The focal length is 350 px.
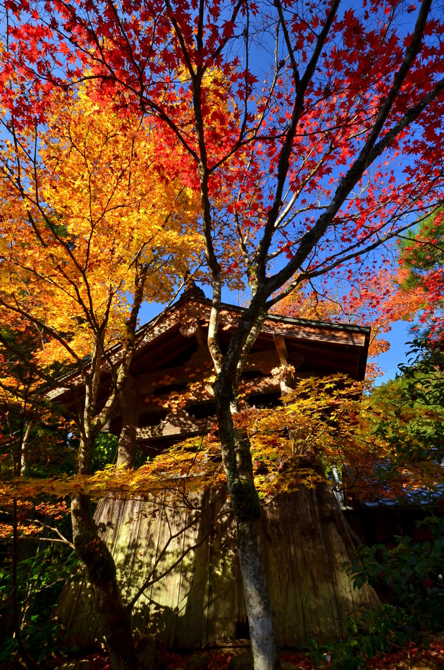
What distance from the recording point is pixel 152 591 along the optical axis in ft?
20.6

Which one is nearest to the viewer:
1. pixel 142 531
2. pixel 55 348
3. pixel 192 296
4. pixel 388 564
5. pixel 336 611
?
pixel 388 564

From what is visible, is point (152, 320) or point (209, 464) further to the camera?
point (152, 320)

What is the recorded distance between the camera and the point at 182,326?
26.7 ft

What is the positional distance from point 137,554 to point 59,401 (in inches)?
161

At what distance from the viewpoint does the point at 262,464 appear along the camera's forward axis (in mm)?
7188

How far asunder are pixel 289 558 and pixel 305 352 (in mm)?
3885

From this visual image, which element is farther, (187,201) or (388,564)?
(187,201)

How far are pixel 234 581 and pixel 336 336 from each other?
4728 mm

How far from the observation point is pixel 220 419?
4270mm

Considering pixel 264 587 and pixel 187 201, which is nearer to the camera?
pixel 264 587

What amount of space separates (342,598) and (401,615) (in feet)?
7.45

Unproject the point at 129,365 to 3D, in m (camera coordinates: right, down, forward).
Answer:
(-2.20, 0.73, 8.37)

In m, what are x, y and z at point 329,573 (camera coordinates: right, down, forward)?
(1.72, 3.84, 5.64)

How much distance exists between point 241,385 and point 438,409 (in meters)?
12.9

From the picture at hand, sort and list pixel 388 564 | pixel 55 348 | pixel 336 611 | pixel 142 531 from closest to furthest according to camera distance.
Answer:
pixel 388 564, pixel 336 611, pixel 142 531, pixel 55 348

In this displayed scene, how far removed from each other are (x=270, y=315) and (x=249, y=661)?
5.49 metres

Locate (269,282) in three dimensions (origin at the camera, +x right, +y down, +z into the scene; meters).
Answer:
(0.55, -0.61, 4.05)

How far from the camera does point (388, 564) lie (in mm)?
3484

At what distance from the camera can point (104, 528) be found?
716 centimetres

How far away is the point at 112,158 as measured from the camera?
8375 millimetres

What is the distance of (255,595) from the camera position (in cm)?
374

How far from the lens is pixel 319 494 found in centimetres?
649
